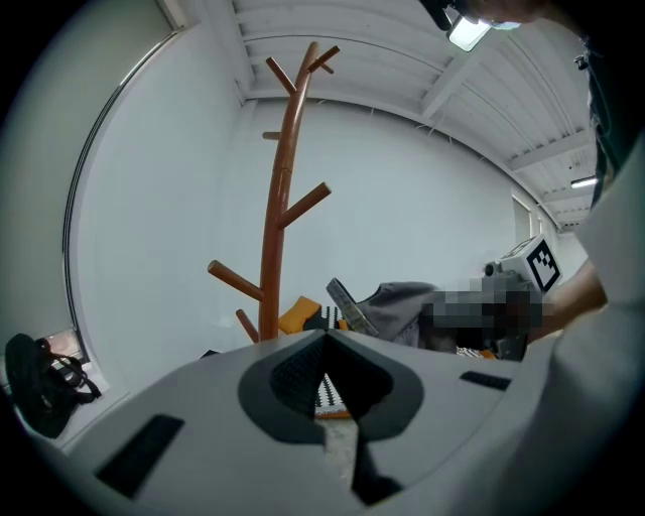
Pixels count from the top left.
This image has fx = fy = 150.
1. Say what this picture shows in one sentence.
A wide-angle view from a gripper shows a brown, tree-like coat stand against a white wall, with grey fabric and a person's arm to the right.
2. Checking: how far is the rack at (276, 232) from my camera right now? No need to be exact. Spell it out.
Twenty-one centimetres
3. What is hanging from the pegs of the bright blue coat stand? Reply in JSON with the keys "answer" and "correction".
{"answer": "nothing", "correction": "The coat stand is brown, not bright blue."}
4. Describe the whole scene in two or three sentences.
A fisheye camera looks over a pale gripper with dark parts towards a brown stand with several pegs, in a room with white walls and a white beamed ceiling. To the right are some grey fabric, a person's arm and a cube with a black-and-white marker, while a black bag sits at the lower left. Something orange-yellow and some black-and-white striped material can be seen behind the stand.
